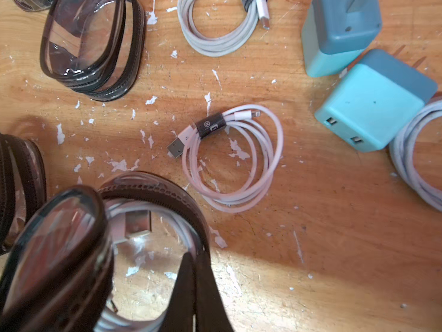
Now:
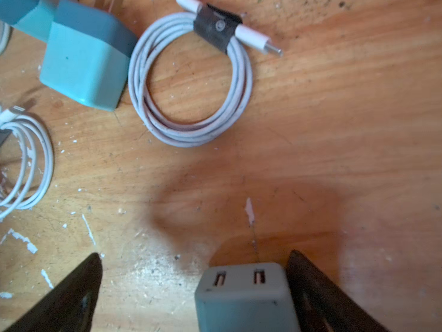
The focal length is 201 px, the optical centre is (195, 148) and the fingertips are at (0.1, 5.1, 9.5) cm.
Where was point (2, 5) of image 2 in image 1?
[348, 42]
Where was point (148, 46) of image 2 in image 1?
[428, 112]
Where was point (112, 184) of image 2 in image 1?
[338, 215]
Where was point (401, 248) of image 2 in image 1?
out of view
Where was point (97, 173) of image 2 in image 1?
[321, 199]
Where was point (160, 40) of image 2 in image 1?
[438, 111]
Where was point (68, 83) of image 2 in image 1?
[369, 124]
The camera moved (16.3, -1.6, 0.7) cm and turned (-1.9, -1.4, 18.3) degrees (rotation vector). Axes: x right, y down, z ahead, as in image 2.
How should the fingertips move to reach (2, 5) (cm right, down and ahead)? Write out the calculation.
In image 1: (348, 42)
Lens distortion: small
With the camera's turn undone = (348, 42) rotated by (1.9, 1.4, -18.3) degrees = (315, -14)
Shift in x = 315 − 2 = 313 px
Pixels from centre = 315 − 195 = 120 px
Depth = (focal length × move right − pixels from centre × move ahead) ÷ shift = (201 × 16.3 − 120 × 0.7) ÷ 313 = (3276.3 − 84) ÷ 313 = 3192.3 ÷ 313 = 10.2 cm
Right of the camera ≈ -9.9 cm
Down from the camera ≈ -6.8 cm
Offset = (right, down, depth) − fingertips = (-9.9, -6.8, 10.2) − (0.1, 5.1, 9.5) = (-10.0, -11.9, 0.7) cm
Would closing now pinch that exact spot? no
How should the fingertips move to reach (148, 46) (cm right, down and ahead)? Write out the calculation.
In image 1: (428, 112)
Lens distortion: small
With the camera's turn undone = (428, 112) rotated by (1.9, 1.4, -18.3) degrees = (417, 29)
Shift in x = 417 − 148 = 269 px
Pixels from centre = 417 − 195 = 222 px
Depth = (focal length × move right − pixels from centre × move ahead) ÷ shift = (201 × 16.3 − 222 × 0.7) ÷ 269 = (3276.3 − 155.4) ÷ 269 = 3120.9 ÷ 269 = 11.6 cm
Right of the camera ≈ -2.7 cm
Down from the camera ≈ -5.5 cm
Offset = (right, down, depth) − fingertips = (-2.7, -5.5, 11.6) − (0.1, 5.1, 9.5) = (-2.8, -10.6, 2.1) cm
Would closing now pinch that exact spot? no
